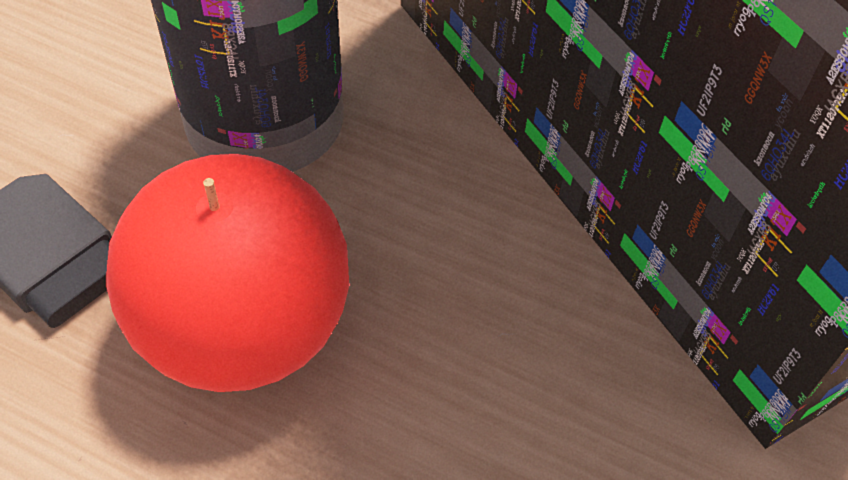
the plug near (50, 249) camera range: 11.7 in
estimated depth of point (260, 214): 9.7 in
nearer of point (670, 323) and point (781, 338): point (781, 338)
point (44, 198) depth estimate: 12.1 in
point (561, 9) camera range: 10.9 in
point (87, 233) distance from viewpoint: 11.8 in
